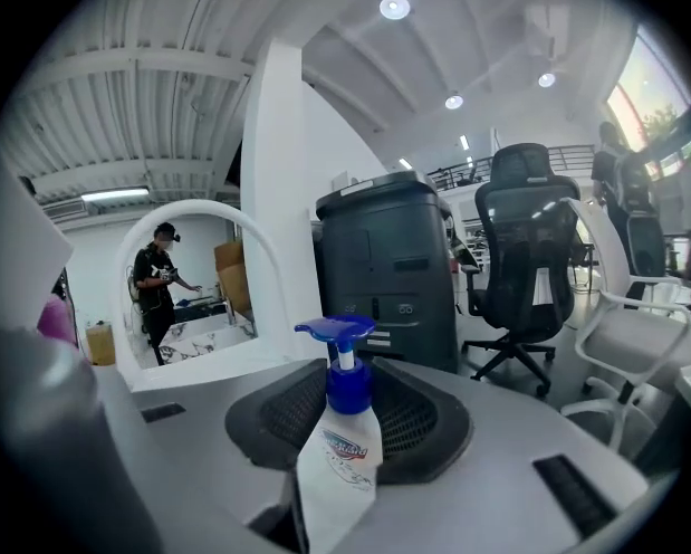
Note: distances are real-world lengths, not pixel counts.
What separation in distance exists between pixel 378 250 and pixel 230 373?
2.022 ft

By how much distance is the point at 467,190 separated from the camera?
12.882 feet

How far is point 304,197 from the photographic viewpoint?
68.0cm

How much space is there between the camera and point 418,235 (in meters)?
0.55

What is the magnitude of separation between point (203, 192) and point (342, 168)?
8.817 feet

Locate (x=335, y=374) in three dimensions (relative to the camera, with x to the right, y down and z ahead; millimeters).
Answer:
(-6, 62, 98)

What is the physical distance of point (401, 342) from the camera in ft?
1.99

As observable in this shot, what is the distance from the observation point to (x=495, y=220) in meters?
0.53

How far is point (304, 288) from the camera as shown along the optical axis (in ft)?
2.23

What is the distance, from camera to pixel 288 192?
624mm

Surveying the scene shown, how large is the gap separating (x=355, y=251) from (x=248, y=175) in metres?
0.53

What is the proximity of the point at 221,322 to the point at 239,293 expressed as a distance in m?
0.59

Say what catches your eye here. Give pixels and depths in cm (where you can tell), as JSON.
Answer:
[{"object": "dark bin", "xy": [386, 270], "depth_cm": 60.3}, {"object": "white soap dispenser", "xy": [338, 461]}]

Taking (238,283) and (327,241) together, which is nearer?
(327,241)

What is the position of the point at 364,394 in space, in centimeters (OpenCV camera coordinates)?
(1.2, 7.6, 9.5)

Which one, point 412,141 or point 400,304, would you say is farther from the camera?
point 412,141

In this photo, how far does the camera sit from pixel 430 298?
0.55m
